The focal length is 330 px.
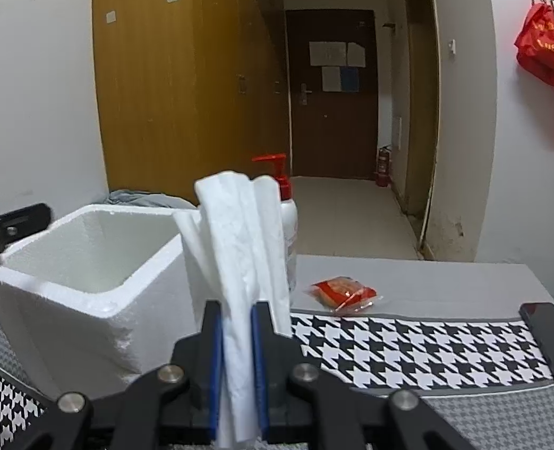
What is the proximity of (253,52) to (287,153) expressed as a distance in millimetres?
1704

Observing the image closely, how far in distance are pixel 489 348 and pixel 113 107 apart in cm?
171.5

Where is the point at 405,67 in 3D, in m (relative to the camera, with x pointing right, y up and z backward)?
(1.200, 1.406, -2.553)

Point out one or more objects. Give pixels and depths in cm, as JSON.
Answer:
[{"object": "small red packet", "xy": [344, 292], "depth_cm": 42.0}, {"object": "box", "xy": [87, 279], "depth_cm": 32.6}, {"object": "folded white tissue", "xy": [241, 247], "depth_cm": 12.8}]

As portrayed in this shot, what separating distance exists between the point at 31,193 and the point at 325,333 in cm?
131.7

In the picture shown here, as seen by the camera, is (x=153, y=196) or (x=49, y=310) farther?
(x=153, y=196)

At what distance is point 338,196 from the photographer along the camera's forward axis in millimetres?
3296

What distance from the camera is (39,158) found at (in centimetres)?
110.1

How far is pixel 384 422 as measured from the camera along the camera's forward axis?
6.6 centimetres

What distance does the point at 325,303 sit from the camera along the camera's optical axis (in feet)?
1.428

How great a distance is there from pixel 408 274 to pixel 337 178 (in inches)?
137.98

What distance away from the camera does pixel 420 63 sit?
2.262 m

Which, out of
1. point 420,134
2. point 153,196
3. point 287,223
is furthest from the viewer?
point 420,134

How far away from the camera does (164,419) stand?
6.3 centimetres

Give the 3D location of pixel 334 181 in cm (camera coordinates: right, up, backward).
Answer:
(68.4, 51.1, -380.1)

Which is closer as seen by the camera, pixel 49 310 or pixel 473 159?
pixel 49 310

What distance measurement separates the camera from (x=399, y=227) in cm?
253.9

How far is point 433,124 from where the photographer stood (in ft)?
7.892
